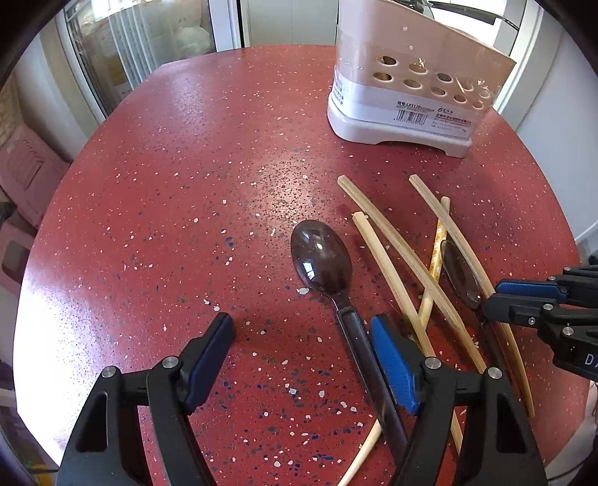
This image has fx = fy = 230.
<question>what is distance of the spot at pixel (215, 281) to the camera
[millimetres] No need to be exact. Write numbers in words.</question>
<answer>one hundred thirty-five millimetres</answer>
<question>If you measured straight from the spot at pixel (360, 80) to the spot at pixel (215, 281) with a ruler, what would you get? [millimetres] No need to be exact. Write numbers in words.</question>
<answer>one hundred seventy-nine millimetres</answer>
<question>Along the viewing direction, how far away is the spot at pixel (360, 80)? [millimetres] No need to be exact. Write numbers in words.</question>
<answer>one hundred thirty-five millimetres</answer>
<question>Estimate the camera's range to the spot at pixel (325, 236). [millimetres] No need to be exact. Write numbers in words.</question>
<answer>one hundred twenty-eight millimetres</answer>
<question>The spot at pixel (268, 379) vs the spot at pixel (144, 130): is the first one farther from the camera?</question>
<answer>no</answer>
